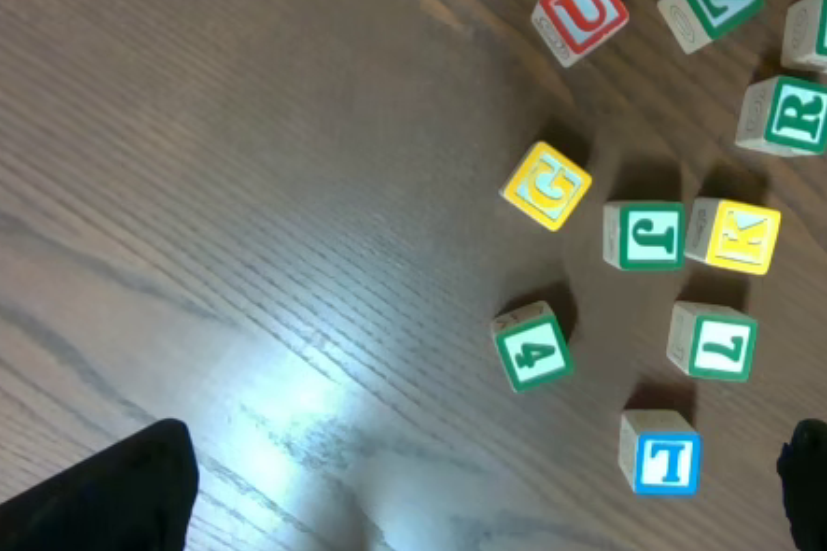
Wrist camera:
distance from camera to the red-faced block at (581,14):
0.261 metres.
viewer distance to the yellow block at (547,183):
0.268 metres.
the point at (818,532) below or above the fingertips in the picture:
Below.
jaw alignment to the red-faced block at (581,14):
0.042 metres right, 0.046 metres up.
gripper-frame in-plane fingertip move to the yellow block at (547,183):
0.028 metres right, 0.023 metres down.
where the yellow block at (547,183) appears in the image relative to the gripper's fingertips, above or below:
Above.
